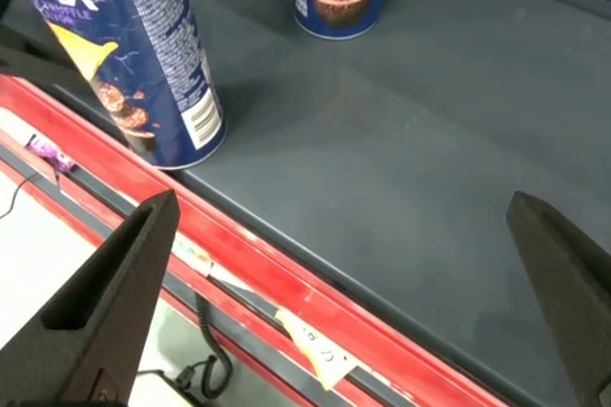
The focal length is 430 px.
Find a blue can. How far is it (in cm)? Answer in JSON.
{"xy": [122, 25], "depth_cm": 17.0}
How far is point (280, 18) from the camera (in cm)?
33.0
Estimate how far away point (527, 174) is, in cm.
26.2
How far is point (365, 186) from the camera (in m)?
0.26
